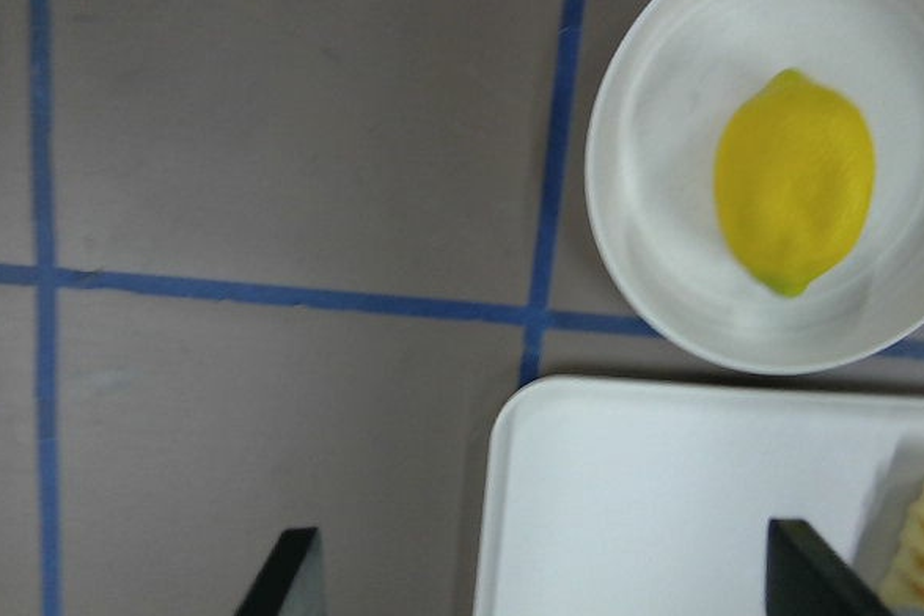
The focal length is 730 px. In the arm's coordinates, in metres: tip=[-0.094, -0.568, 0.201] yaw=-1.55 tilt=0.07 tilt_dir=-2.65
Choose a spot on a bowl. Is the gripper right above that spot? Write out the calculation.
Bowl: pixel (847, 0)
Spot straight below the gripper: (498, 330)
Offset right in the picture ≈ 0.158 m
Offset up in the picture ≈ 0.154 m
Picture right, in the arm's axes = (cos(yaw), sin(yaw)) = (cos(-1.55), sin(-1.55)) = (0.021, -1.000)
Picture up, in the arm's axes = (-sin(yaw), cos(yaw)) = (1.000, 0.021)
Move = offset right × picture right + offset up × picture up = 0.158 × (0.021, -1.000) + 0.154 × (1.000, 0.021) = (0.157, -0.155) m
New position = tip + move = (-0.094, -0.568) + (0.157, -0.155) = (0.063, -0.723) m
Length of the move = √(0.157² + (-0.155)²) = 0.221 m
Lined up (within 0.02 m)? 0.221 ≥ 0.02, so no
